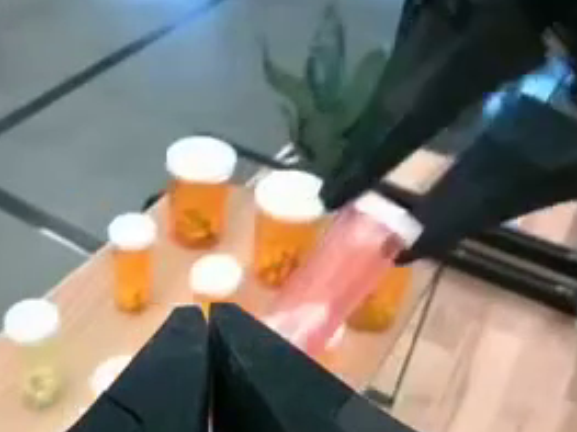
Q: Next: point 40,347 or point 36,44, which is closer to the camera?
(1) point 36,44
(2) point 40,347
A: 2
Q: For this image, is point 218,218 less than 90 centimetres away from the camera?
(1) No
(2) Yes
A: 2
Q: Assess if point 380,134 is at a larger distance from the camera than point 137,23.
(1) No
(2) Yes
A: 1
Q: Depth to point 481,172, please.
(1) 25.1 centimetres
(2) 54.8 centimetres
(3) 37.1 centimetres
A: 1
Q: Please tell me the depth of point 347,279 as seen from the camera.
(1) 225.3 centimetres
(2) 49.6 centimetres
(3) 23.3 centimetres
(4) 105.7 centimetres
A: 3
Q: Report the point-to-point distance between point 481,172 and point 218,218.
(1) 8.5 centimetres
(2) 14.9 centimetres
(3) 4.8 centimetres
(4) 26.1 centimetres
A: 4
